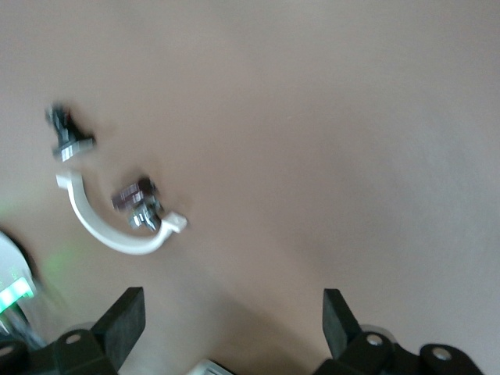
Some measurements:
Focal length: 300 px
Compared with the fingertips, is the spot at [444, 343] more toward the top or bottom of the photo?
The spot at [444, 343] is nearer the bottom of the photo than the fingertips.

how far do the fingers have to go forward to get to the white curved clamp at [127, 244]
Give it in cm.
Along the gripper's pointing direction, the white curved clamp at [127, 244] lies ahead of the fingertips by 30.2 centimetres.

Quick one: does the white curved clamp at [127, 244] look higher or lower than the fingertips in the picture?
The white curved clamp at [127, 244] is higher in the picture.

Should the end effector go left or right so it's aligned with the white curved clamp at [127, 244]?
With the gripper as reference, the white curved clamp at [127, 244] sits to the left.

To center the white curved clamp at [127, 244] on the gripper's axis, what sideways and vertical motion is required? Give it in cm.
To line the gripper up with the white curved clamp at [127, 244] in its own frame, it should move 18.4 centimetres to the left and 4.7 centimetres down.

